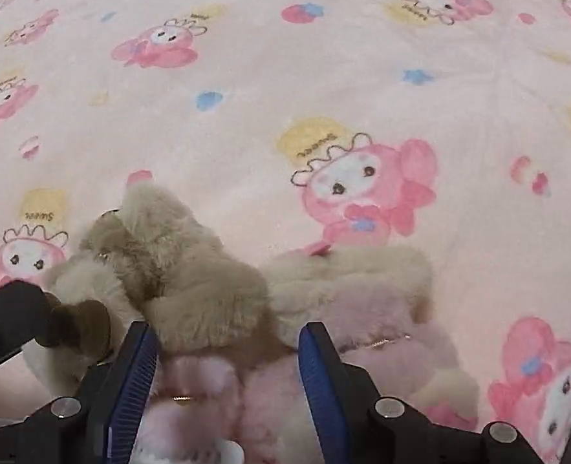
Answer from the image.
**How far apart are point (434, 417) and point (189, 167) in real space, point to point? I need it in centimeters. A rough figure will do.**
19 cm

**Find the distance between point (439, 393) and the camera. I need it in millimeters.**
125 mm

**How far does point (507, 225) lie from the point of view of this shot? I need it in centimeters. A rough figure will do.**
19 cm

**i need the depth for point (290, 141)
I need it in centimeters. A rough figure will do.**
24 cm

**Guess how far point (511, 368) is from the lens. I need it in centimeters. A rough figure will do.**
16 cm

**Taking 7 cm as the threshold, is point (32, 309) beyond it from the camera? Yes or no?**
yes

